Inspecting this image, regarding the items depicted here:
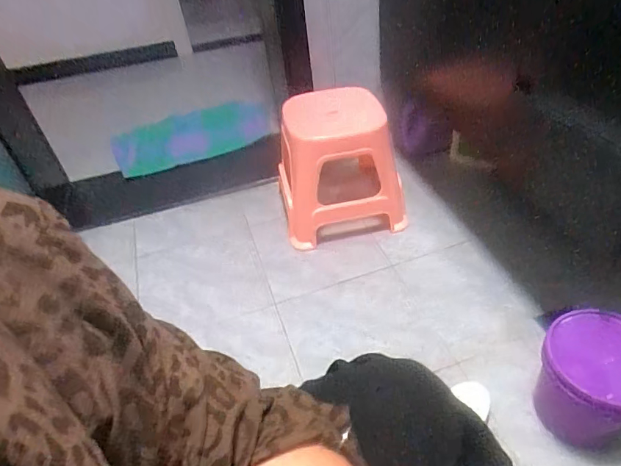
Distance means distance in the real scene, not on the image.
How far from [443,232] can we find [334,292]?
348 millimetres

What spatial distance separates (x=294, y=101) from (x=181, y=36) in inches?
52.39

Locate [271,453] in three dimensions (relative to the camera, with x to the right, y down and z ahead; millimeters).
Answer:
(-24, 139, 288)

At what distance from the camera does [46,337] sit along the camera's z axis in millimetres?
202

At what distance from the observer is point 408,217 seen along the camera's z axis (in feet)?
3.923

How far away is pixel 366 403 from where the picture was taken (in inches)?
16.36

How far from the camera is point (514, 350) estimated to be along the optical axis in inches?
35.83

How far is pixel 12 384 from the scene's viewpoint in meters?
0.175

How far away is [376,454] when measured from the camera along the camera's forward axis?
425mm

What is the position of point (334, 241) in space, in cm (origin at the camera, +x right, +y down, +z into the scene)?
(6.2, 2.1, 115.1)

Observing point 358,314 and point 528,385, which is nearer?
point 528,385

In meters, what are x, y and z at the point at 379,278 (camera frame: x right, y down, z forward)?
(0.168, 0.108, 1.072)

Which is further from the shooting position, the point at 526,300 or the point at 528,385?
the point at 526,300

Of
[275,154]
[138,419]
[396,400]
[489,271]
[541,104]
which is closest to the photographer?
[138,419]

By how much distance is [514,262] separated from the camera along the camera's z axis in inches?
43.81

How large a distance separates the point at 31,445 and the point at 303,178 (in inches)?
37.70

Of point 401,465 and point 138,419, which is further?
point 401,465

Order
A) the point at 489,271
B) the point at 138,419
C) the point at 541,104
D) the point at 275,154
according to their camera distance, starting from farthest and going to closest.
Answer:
1. the point at 275,154
2. the point at 489,271
3. the point at 541,104
4. the point at 138,419

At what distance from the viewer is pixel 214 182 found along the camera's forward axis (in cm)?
156.5

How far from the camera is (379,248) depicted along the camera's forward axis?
1.109 meters

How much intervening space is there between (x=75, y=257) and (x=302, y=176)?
88.2cm

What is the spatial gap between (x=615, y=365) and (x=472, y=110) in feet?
2.279

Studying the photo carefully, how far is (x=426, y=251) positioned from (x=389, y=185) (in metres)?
0.196
